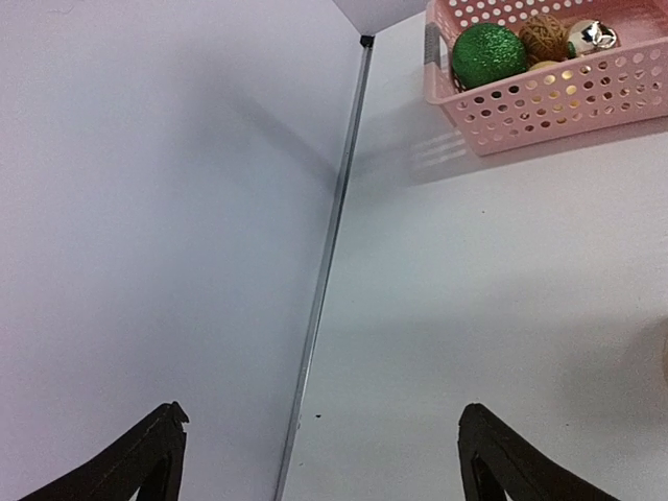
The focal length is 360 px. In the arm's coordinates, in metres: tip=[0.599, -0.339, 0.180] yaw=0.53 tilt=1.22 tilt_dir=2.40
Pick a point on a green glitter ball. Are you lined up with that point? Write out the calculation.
Green glitter ball: at (487, 54)
Going straight down, the gripper lands at: (483, 445)
Gap right in the picture ≈ 0.118 m
Gap up in the picture ≈ 0.284 m
Picture right, in the arm's axes = (cos(yaw), sin(yaw)) = (cos(0.53), sin(0.53)) = (0.863, 0.506)
Picture up, in the arm's axes = (-sin(yaw), cos(yaw)) = (-0.506, 0.863)
Move = gap right × picture right + gap up × picture up = 0.118 × (0.863, 0.506) + 0.284 × (-0.506, 0.863) = (-0.042, 0.305) m
Target = tip + move = (0.599, -0.339) + (-0.042, 0.305) = (0.557, -0.034) m
Length of the move = √((-0.042)² + 0.305²) = 0.308 m
Lined up (within 0.02 m)? 0.308 ≥ 0.02, so no
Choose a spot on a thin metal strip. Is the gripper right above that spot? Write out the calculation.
Thin metal strip: at (329, 262)
Going straight down, the gripper lands at: (483, 445)
Gap right in the picture ≈ -0.128 m
Gap up in the picture ≈ 0.209 m
Picture right, in the arm's axes = (cos(yaw), sin(yaw)) = (cos(0.53), sin(0.53)) = (0.863, 0.506)
Picture up, in the arm's axes = (-sin(yaw), cos(yaw)) = (-0.506, 0.863)
Move = gap right × picture right + gap up × picture up = -0.128 × (0.863, 0.506) + 0.209 × (-0.506, 0.863) = (-0.216, 0.116) m
Target = tip + move = (0.599, -0.339) + (-0.216, 0.116) = (0.383, -0.223) m
Length of the move = √((-0.216)² + 0.116²) = 0.245 m
Lined up (within 0.02 m)? 0.245 ≥ 0.02, so no
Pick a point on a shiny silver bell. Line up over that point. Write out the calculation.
Shiny silver bell: at (592, 36)
Going straight down, the gripper lands at: (483, 445)
Gap right in the picture ≈ 0.213 m
Gap up in the picture ≈ 0.252 m
Picture right, in the arm's axes = (cos(yaw), sin(yaw)) = (cos(0.53), sin(0.53)) = (0.863, 0.506)
Picture up, in the arm's axes = (-sin(yaw), cos(yaw)) = (-0.506, 0.863)
Move = gap right × picture right + gap up × picture up = 0.213 × (0.863, 0.506) + 0.252 × (-0.506, 0.863) = (0.056, 0.325) m
Target = tip + move = (0.599, -0.339) + (0.056, 0.325) = (0.655, -0.014) m
Length of the move = √(0.056² + 0.325²) = 0.330 m
Lined up to begin with (within 0.02 m)? 0.330 ≥ 0.02, so no
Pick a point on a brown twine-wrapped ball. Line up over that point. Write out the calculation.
Brown twine-wrapped ball: at (543, 36)
Going straight down, the gripper lands at: (483, 445)
Gap right in the picture ≈ 0.181 m
Gap up in the picture ≈ 0.295 m
Picture right, in the arm's axes = (cos(yaw), sin(yaw)) = (cos(0.53), sin(0.53)) = (0.863, 0.506)
Picture up, in the arm's axes = (-sin(yaw), cos(yaw)) = (-0.506, 0.863)
Move = gap right × picture right + gap up × picture up = 0.181 × (0.863, 0.506) + 0.295 × (-0.506, 0.863) = (0.007, 0.346) m
Target = tip + move = (0.599, -0.339) + (0.007, 0.346) = (0.606, 0.007) m
Length of the move = √(0.007² + 0.346²) = 0.346 m
Lined up to begin with (within 0.02 m)? 0.346 ≥ 0.02, so no
